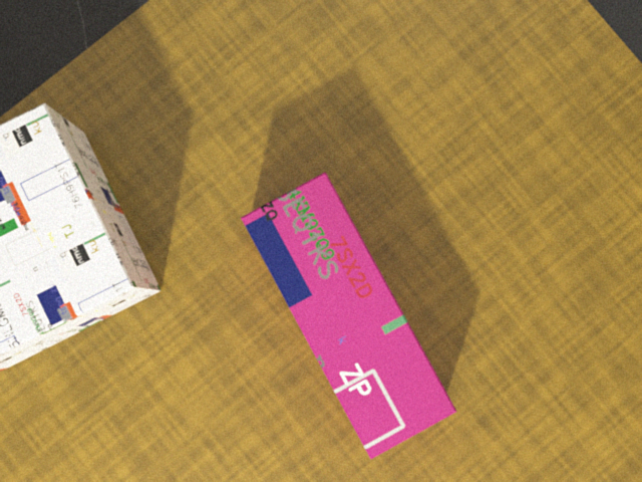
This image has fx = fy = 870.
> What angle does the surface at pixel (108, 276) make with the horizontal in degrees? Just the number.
0
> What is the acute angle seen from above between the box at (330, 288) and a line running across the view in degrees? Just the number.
61
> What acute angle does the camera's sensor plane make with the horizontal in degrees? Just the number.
5
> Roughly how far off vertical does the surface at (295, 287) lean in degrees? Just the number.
90
